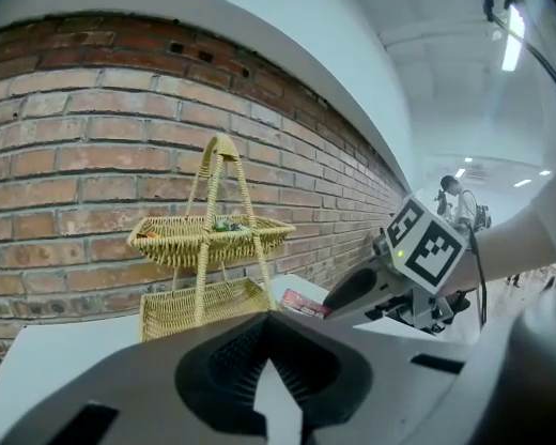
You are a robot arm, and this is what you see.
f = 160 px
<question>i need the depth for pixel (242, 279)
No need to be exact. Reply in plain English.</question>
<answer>About 39 centimetres.</answer>
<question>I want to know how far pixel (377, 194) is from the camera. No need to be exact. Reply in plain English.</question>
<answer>Around 125 centimetres.</answer>
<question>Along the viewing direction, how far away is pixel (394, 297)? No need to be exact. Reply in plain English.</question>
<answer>Its depth is about 16 centimetres.</answer>
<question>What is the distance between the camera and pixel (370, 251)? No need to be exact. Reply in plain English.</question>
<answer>It's about 132 centimetres away.</answer>
